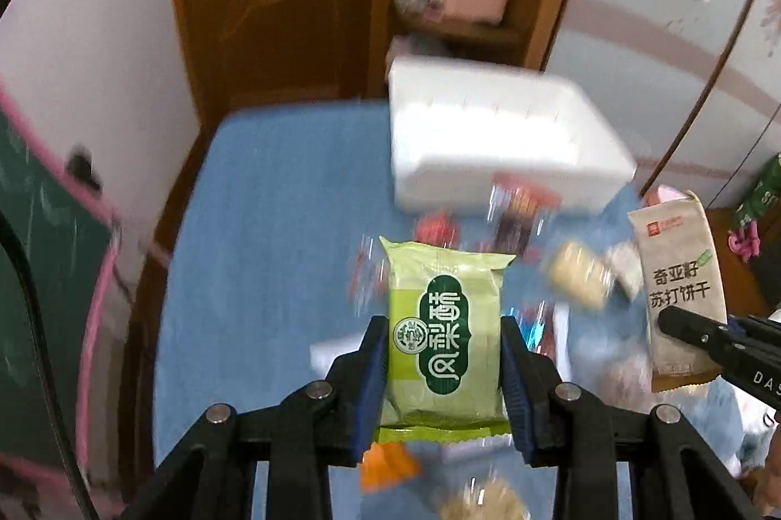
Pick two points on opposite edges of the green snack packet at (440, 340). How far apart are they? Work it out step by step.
True size: about 3.6 cm
Opposite edges: (389, 340), (500, 341)
Size in the image = sqrt((500 - 389)^2 + (341 - 340)^2) = 111 px
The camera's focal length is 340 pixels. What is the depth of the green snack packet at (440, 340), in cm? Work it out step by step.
Depth = focal length * true size / size in the image = 340 * 3.6 / 111 = 11.0 cm
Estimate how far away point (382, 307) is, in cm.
32.7
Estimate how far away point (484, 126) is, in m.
0.543
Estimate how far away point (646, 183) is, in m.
1.317
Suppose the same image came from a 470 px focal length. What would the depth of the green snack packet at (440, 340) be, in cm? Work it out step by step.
Depth = focal length * true size / size in the image = 470 * 3.6 / 111 = 15.2 cm
